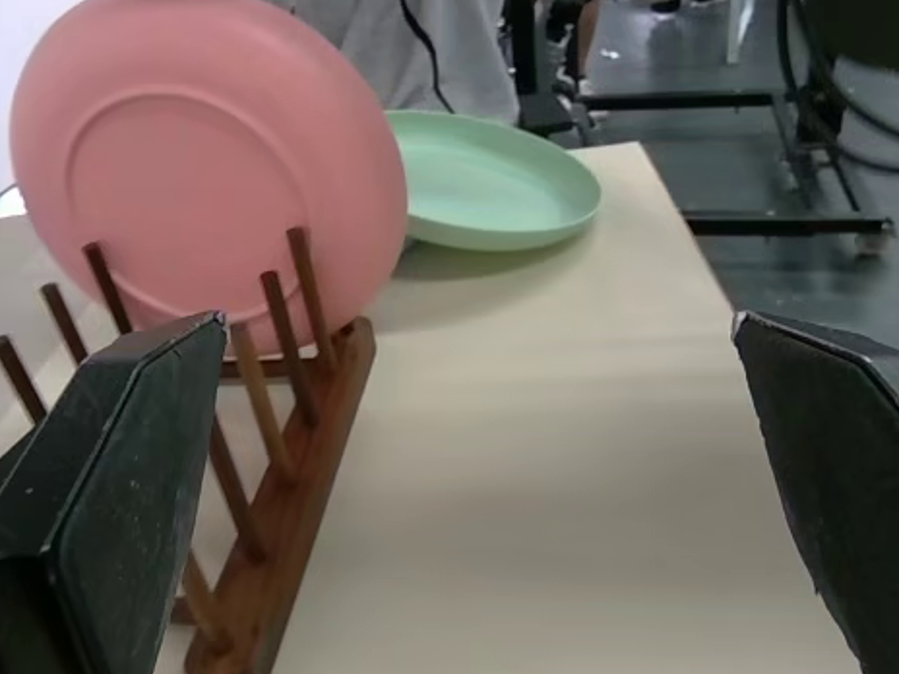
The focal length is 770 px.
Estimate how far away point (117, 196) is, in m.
0.36
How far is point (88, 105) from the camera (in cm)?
33.7
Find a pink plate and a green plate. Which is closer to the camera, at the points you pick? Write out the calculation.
Pink plate: at (190, 124), depth ≈ 33.6 cm
Green plate: at (491, 188), depth ≈ 57.7 cm
Compare the depths: 33.6 < 57.7
Closer: pink plate
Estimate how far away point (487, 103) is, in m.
1.12
